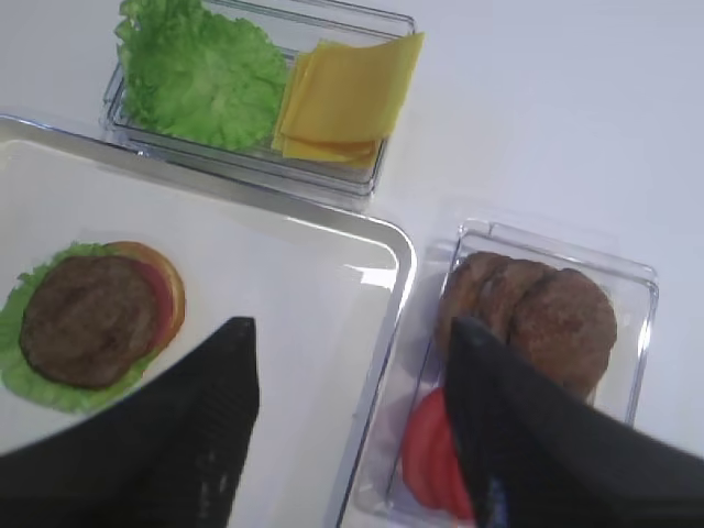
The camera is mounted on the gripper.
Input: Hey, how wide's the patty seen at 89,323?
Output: ~8.8cm
